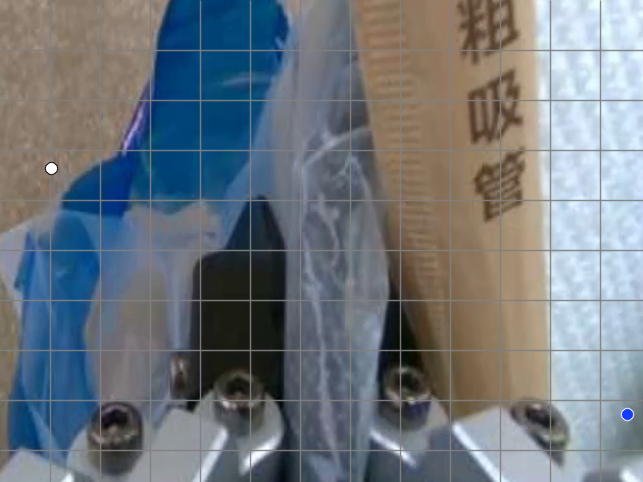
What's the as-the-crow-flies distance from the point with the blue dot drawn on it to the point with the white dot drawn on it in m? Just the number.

0.347

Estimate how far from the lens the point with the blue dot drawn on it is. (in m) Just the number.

0.156

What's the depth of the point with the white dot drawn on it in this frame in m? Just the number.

0.389

